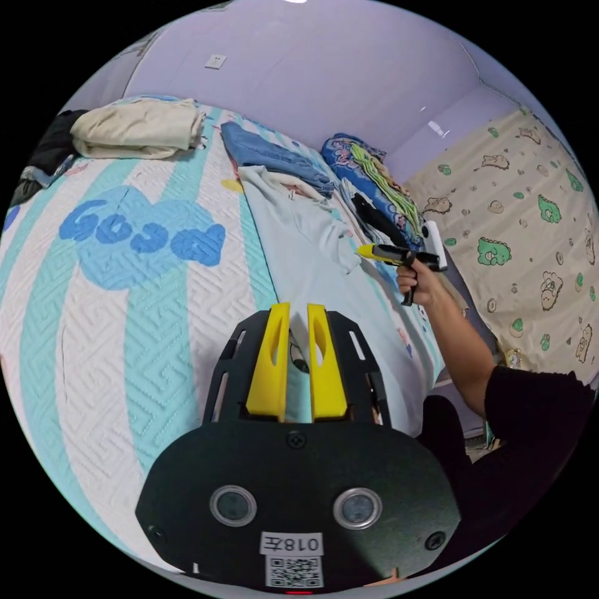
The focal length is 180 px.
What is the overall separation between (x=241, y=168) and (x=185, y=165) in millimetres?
132

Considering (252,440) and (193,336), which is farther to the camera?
(193,336)

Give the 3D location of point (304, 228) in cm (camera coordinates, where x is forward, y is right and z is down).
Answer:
(39.5, 0.8, -18.2)

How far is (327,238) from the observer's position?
44.2 cm

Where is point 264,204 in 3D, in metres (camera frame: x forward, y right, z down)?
(0.346, -0.082, -0.221)

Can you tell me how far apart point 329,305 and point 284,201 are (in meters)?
0.291

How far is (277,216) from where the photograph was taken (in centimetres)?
35.3

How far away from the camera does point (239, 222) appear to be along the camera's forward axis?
281 mm

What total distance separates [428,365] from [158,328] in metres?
0.714

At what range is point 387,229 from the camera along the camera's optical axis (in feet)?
2.036

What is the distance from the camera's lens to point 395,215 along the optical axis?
0.846 metres

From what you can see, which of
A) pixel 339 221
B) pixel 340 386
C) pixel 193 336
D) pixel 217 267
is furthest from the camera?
pixel 339 221

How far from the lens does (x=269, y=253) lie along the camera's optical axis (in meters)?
0.280

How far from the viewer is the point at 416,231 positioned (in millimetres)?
980

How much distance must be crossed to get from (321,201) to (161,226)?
1.530 feet

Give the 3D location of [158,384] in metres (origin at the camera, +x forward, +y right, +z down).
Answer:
(0.115, -0.128, 0.072)

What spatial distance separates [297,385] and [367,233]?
613 millimetres

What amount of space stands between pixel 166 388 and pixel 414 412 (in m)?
0.488

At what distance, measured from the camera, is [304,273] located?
309 mm

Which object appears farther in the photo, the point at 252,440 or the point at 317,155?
the point at 317,155

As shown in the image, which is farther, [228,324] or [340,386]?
[228,324]

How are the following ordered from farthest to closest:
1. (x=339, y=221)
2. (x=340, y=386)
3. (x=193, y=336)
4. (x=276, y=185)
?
(x=339, y=221) → (x=276, y=185) → (x=193, y=336) → (x=340, y=386)

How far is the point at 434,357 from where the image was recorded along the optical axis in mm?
558
